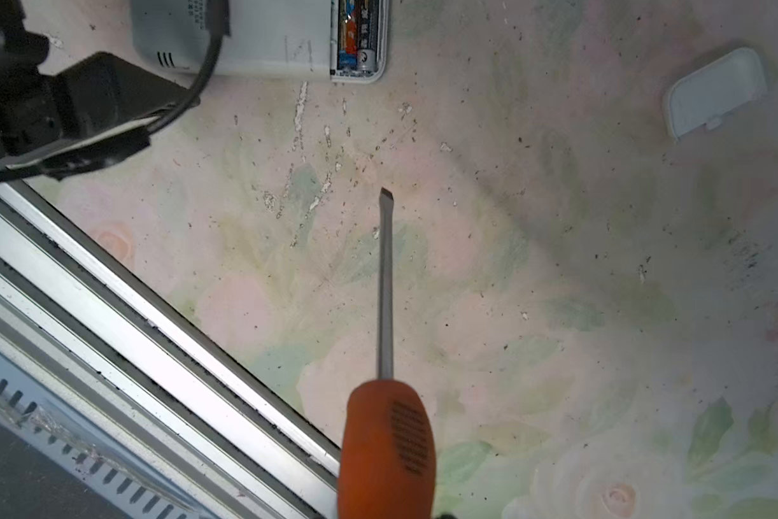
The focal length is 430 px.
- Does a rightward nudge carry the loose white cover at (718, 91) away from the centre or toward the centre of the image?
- Away from the centre
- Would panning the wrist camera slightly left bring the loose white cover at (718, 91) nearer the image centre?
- No
